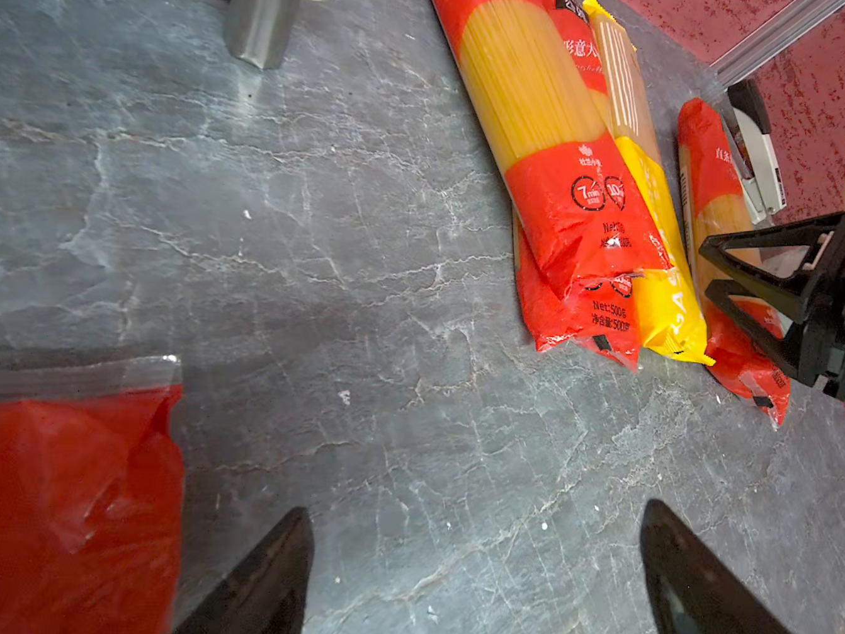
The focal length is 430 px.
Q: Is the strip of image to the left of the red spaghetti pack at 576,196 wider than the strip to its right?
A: Yes
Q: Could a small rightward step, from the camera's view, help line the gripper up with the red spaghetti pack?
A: Yes
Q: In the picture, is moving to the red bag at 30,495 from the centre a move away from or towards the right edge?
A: Away from
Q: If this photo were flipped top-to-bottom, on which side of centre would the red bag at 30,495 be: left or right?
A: Left
